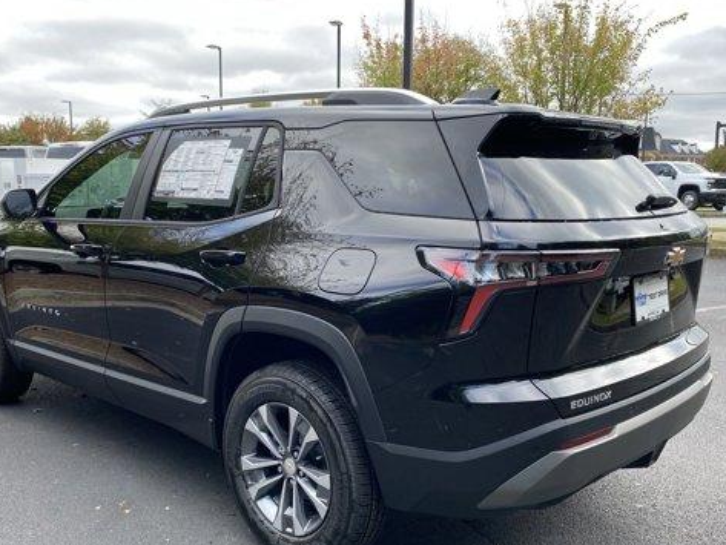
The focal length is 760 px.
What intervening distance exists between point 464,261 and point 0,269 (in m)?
3.24

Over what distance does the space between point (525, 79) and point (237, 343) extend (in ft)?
48.3

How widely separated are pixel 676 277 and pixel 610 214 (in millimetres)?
503

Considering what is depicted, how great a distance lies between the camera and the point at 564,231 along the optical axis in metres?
2.57

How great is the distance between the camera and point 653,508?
3533mm

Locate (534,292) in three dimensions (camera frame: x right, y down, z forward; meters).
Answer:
(0.55, 0.06, 2.45)

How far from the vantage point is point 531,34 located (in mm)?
16288

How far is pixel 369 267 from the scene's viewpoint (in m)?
2.65

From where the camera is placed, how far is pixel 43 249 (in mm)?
4149

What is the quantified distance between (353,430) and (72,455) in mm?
2064

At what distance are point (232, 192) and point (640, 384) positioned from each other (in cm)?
179

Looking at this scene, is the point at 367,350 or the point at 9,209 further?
the point at 9,209

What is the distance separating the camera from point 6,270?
4481mm

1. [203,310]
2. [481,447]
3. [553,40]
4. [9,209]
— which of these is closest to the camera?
[481,447]

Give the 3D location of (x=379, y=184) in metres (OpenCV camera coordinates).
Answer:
(0.06, -0.32, 2.79)

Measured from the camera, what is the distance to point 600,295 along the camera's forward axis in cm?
264

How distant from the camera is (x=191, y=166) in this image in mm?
3500

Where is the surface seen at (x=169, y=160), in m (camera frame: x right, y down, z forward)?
(-0.92, -0.53, 3.62)

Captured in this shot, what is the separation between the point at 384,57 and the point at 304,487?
1842 centimetres

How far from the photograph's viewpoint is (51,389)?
5.25m

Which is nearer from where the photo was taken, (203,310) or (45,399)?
(203,310)

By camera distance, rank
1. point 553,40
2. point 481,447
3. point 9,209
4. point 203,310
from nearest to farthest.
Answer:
point 481,447, point 203,310, point 9,209, point 553,40

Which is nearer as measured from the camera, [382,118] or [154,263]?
[382,118]
